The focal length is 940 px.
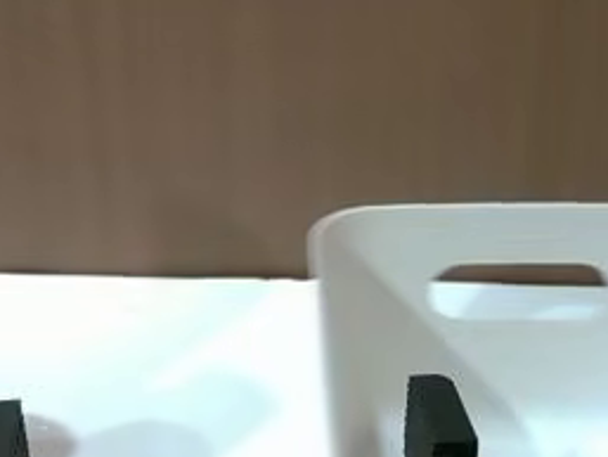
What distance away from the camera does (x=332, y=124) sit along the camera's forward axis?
53.5 cm

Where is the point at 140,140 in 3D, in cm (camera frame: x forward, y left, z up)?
(54.0, 9.6, 5.2)

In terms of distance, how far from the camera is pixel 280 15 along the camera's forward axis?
1.646 ft

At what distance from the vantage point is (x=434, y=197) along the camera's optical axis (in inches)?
22.04

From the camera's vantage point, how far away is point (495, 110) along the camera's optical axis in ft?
1.742

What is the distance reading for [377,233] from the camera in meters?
0.423

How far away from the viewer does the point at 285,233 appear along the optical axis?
572mm

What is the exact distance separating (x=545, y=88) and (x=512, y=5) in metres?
0.052

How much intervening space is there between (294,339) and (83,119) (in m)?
0.175

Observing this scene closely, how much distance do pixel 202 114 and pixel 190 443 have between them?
0.601 ft

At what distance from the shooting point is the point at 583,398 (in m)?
0.463

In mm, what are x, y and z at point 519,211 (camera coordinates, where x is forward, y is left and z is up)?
(423, -93, 8)

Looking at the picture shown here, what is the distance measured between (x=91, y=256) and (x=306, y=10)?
0.208 meters

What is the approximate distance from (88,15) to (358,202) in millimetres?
192

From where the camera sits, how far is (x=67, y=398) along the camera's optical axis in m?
0.487

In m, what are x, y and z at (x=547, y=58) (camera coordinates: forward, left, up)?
(0.515, -0.131, 0.093)

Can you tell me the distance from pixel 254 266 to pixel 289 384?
0.103 meters

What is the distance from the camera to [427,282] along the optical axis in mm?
436
